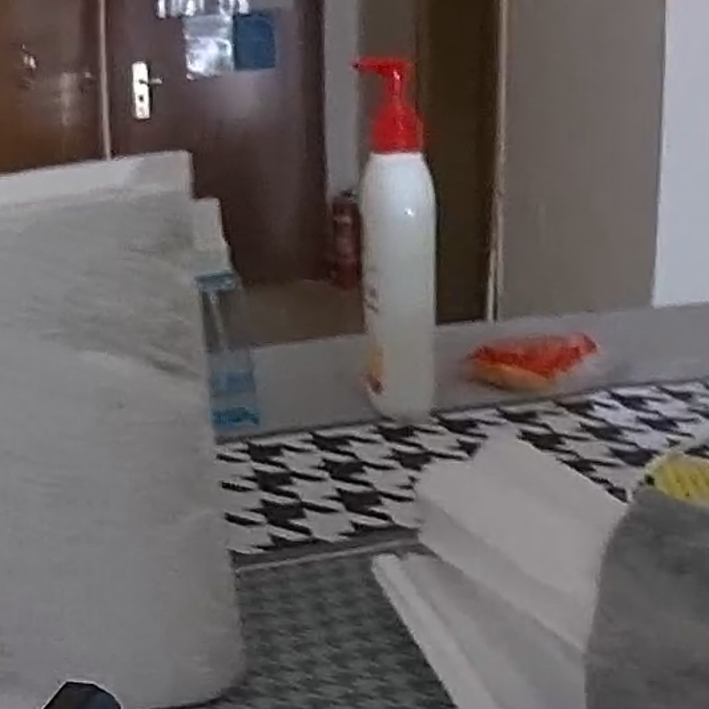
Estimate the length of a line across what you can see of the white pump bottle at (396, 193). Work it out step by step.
Actual span ≈ 20.2 cm
Opposite edges: (393, 57), (403, 421)
Apparent span = sqrt((403 - 393)^2 + (421 - 57)^2) = 364 px
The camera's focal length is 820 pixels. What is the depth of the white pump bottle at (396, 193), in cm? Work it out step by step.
Distance from the camera = focal length * actual span / apparent span = 820 * 20.2 / 364 = 45.5 cm
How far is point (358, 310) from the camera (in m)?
3.389
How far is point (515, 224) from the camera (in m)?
2.159
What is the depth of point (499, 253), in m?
2.295
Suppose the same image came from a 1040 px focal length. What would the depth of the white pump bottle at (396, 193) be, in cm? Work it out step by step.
Distance from the camera = focal length * actual span / apparent span = 1040 * 20.2 / 364 = 57.7 cm
